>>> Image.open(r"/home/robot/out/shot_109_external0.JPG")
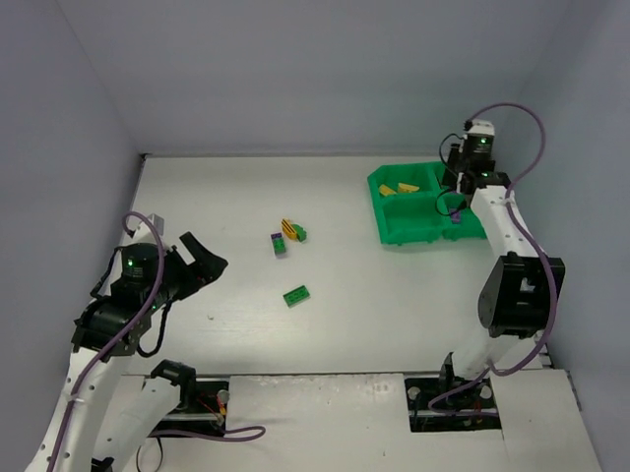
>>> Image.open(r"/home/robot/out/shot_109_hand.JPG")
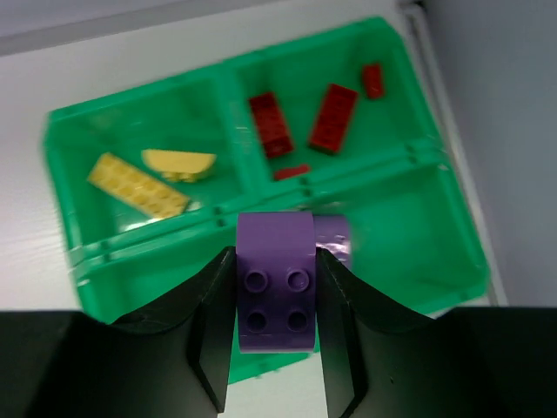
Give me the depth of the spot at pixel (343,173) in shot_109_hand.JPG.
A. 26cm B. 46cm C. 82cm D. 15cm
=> A.
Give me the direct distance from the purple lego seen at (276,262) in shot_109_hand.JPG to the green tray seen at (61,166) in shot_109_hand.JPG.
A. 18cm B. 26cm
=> B.
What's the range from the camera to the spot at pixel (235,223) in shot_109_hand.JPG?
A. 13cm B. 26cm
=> B.
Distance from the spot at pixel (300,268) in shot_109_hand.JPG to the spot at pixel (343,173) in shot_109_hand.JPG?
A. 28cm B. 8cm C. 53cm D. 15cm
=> D.
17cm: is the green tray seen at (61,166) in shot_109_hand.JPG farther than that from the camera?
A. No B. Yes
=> B.
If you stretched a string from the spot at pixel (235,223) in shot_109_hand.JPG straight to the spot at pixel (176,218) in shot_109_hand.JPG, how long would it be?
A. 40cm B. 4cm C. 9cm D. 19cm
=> B.
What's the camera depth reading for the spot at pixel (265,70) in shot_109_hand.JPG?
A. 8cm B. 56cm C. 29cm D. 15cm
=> C.
